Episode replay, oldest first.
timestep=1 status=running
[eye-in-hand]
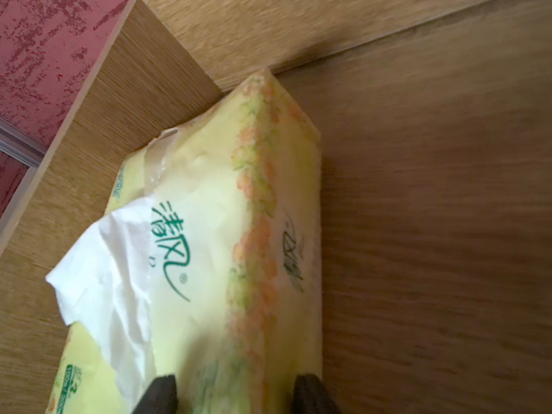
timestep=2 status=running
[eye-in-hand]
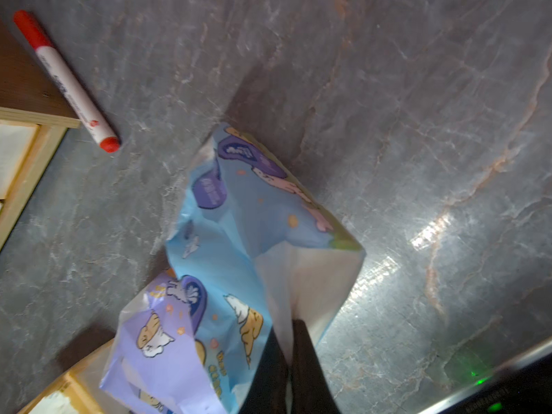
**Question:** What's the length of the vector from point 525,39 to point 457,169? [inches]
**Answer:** 3.2 in.

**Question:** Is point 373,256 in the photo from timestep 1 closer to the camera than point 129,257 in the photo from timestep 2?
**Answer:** Yes.

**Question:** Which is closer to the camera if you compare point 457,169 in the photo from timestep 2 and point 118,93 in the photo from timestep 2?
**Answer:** Point 457,169 in the photo from timestep 2.

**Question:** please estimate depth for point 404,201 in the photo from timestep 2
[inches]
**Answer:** 6.8 in.

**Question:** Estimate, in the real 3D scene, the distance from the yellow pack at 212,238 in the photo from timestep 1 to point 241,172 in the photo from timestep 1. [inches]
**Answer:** 0.9 in.

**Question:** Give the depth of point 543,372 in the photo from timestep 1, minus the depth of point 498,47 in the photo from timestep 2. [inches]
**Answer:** -1.7 in.

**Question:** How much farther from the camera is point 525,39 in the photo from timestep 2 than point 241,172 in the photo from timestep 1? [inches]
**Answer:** 0.9 in.

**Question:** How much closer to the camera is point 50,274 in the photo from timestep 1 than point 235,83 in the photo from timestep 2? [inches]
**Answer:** 2.2 in.

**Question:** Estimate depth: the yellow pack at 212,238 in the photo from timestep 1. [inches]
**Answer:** 4.3 in.

